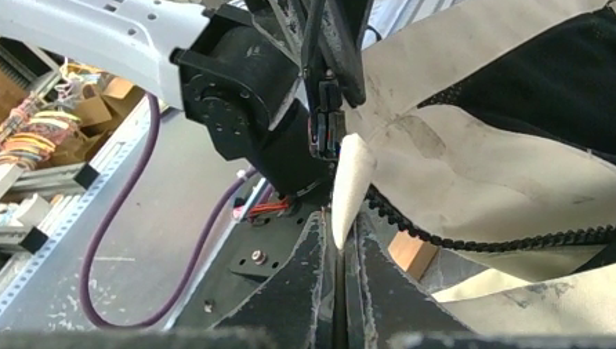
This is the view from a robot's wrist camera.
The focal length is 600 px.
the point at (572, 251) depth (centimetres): 18.1
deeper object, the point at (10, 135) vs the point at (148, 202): point at (10, 135)
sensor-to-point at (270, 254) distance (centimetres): 45.7
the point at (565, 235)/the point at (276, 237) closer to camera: point at (565, 235)
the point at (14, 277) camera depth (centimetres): 77.8
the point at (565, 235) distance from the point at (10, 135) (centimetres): 334.8
